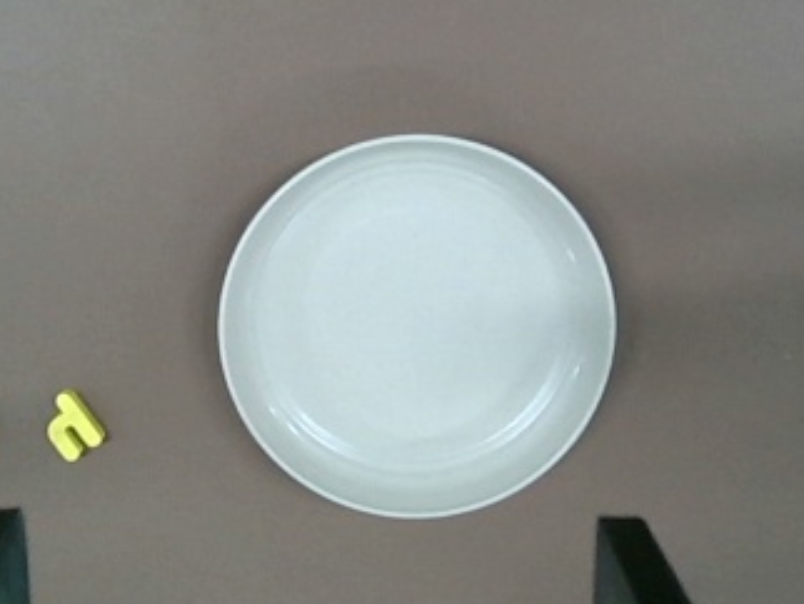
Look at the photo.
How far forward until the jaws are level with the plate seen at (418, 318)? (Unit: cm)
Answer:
About 33.4 centimeters along the axis.
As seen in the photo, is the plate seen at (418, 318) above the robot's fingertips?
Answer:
Yes.
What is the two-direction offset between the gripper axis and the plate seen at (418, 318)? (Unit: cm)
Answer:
The gripper should go 3.2 centimeters to the right and 4.8 centimeters down.
